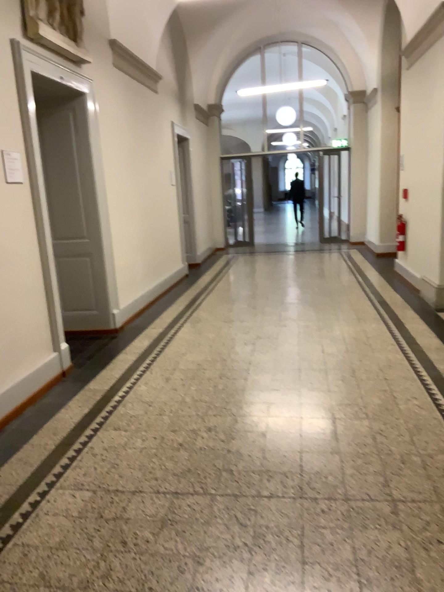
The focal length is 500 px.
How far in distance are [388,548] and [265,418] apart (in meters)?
1.21

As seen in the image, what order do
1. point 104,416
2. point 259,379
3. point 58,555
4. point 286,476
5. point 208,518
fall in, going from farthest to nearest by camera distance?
1. point 259,379
2. point 104,416
3. point 286,476
4. point 208,518
5. point 58,555

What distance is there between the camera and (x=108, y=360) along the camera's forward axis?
14.0ft

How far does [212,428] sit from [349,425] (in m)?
0.80

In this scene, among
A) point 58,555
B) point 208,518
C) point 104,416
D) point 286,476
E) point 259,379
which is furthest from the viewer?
point 259,379

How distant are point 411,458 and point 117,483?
4.89ft

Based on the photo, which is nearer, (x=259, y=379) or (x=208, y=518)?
(x=208, y=518)

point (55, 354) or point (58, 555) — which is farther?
point (55, 354)

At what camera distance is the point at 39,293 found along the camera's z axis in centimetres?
367

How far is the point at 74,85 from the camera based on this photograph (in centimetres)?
427

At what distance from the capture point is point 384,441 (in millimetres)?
2701

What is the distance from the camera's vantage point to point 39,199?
12.2ft

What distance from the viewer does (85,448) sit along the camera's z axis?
111 inches

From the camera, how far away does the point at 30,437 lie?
299cm

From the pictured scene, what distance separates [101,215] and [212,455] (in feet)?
9.90

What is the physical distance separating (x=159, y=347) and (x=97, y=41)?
2924 mm

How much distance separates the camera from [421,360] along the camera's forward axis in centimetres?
387

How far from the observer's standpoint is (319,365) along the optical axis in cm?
387

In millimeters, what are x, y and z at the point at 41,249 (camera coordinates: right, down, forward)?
(-1359, -334, 3715)

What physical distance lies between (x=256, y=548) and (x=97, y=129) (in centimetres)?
404

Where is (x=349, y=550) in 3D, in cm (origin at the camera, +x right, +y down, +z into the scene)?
(49, 100, 193)

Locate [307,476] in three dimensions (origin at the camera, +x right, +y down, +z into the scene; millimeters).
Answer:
(415, 894, 2432)
